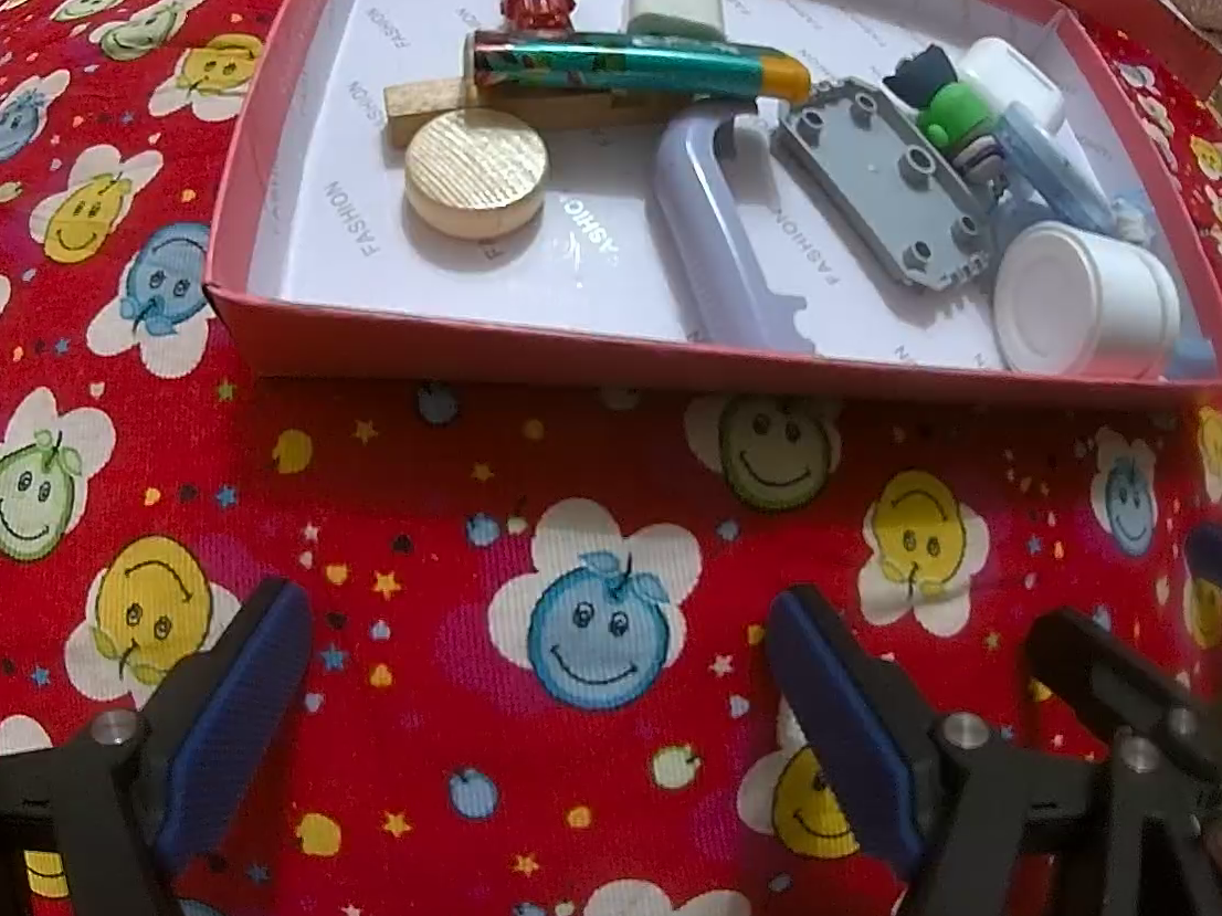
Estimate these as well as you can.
In this photo, the way the round wooden disc must go, left or right, to reach the lilac curved handle is right.
Answer: to be horizontally centred in the photo, the wooden block at (422,103) moves right.
The vertical direction in the picture that takes the round wooden disc to the red smiley-print cloth at (596,645) is down.
the on-screen vertical direction for getting the red smiley-print cloth at (596,645) to the wooden block at (422,103) is up
Toward the red smiley-print cloth at (596,645), the lilac curved handle must move in the image in this vertical direction: down.
